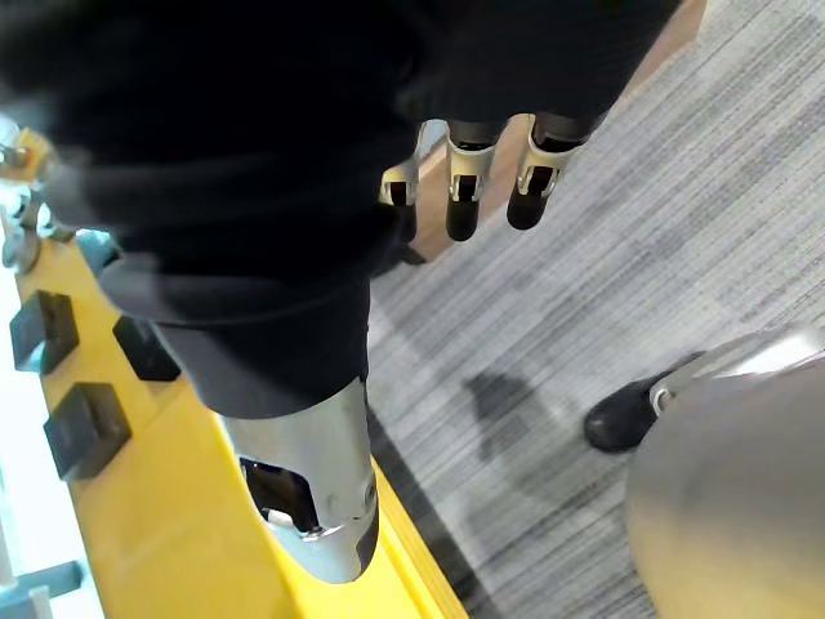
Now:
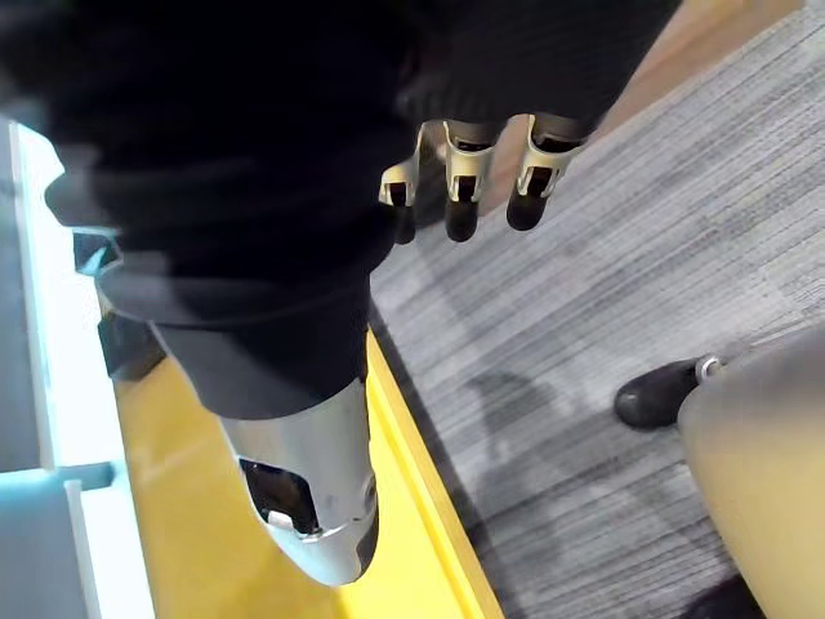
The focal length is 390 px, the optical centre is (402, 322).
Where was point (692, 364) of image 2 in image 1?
[648, 387]
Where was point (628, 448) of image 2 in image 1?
[604, 472]
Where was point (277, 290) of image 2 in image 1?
on the gripper
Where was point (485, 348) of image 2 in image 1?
[453, 390]
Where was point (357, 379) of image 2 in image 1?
on the gripper
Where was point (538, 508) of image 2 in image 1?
[528, 547]
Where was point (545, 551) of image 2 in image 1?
[541, 591]
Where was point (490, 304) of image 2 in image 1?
[452, 345]
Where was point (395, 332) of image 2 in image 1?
hidden
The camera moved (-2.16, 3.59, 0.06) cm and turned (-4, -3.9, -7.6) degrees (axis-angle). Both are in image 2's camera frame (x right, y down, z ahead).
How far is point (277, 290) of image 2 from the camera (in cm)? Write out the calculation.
In image 1: it moves with the camera, so can't triangulate
Depth ≈ 5.2 cm
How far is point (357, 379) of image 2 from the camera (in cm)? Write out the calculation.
In image 1: it moves with the camera, so can't triangulate
Depth ≈ 7.2 cm
